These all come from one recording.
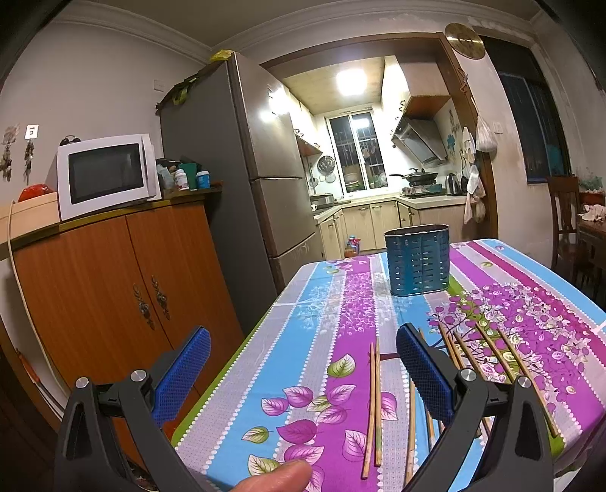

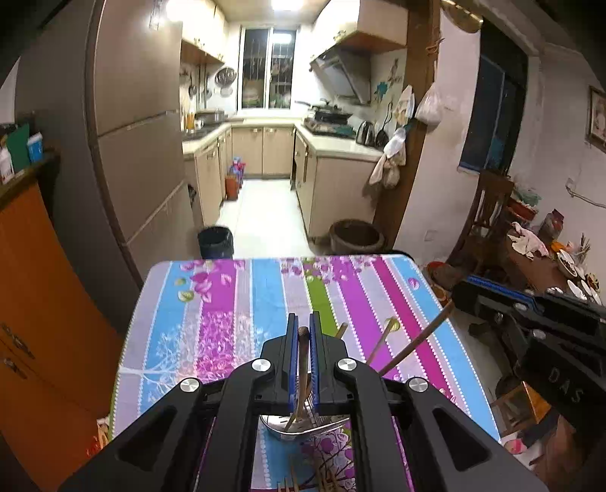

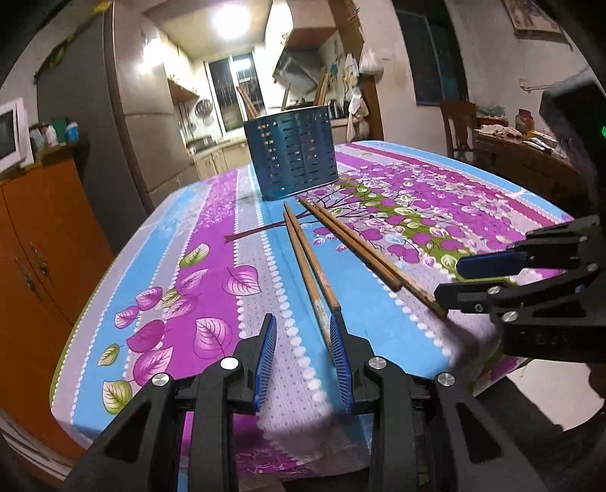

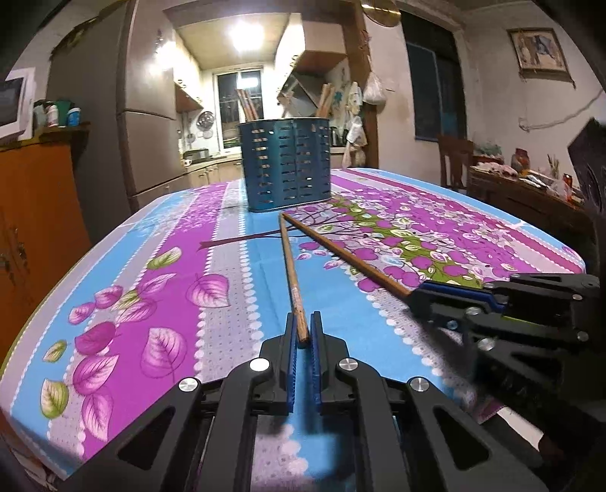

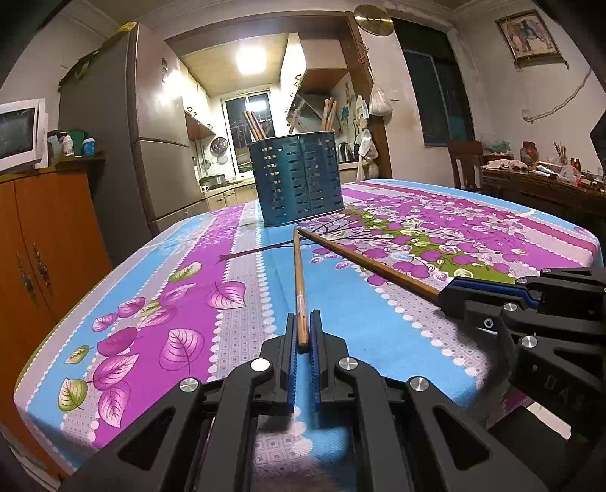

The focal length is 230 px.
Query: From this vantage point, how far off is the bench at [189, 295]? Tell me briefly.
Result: Approximately 20.0cm.
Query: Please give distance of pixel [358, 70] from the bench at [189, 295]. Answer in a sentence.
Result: I get 193.9cm.
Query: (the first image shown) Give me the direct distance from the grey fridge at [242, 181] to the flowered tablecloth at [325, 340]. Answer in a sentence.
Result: It comes to 80.4cm.
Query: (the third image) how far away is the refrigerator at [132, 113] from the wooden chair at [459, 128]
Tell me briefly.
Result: approx 229.5cm
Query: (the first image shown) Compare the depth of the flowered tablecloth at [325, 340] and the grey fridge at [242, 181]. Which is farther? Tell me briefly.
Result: Looks like the grey fridge.
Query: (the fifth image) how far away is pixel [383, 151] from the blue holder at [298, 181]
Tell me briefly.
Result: Close to 144.7cm.
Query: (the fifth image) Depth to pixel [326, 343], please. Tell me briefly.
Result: 9.6cm from the camera.
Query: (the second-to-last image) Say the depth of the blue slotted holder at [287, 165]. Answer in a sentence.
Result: It's about 33.2cm away.
